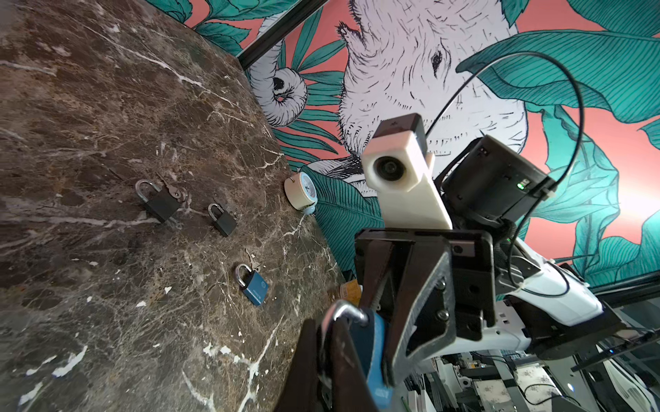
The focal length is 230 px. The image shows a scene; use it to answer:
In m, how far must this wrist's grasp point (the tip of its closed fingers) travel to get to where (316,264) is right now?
0.503

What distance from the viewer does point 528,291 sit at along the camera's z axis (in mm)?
286

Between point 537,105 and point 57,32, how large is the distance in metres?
0.878

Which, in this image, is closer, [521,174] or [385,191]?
[385,191]

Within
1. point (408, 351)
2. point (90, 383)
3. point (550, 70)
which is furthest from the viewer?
point (550, 70)

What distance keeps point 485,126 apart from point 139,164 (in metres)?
0.734

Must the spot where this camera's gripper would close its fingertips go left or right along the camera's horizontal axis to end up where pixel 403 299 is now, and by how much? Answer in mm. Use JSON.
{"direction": "right", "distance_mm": 47}

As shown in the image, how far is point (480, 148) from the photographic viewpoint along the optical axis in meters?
0.207

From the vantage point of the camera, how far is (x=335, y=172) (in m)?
0.735

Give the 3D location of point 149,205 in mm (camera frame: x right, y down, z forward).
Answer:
(-200, 7, 267)

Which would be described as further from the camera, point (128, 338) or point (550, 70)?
point (550, 70)

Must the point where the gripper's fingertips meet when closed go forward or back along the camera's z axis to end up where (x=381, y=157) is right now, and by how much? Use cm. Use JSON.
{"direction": "forward", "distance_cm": 5.1}

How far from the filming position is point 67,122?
0.237 metres

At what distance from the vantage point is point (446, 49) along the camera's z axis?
0.599 m

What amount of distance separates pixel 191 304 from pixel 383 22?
2.437 ft

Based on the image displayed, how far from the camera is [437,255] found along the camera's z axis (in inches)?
5.88

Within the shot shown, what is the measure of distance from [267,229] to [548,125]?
70.3 cm

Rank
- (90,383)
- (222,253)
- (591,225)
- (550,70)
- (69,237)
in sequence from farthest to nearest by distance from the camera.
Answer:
(591,225) > (550,70) > (222,253) > (69,237) > (90,383)

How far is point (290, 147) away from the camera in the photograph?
764 mm

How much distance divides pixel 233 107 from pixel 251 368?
0.484 m

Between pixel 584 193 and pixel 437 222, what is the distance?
0.683 m

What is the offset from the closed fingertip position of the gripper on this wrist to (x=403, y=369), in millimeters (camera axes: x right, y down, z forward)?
(42, 32, 26)

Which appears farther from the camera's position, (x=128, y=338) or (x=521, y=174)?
(x=128, y=338)

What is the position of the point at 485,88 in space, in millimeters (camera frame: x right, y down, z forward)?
(413, -260, 586)

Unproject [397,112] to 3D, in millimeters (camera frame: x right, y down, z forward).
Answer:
(211, -228, 657)

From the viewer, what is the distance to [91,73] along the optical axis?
0.919 feet

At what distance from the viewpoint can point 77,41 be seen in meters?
0.282
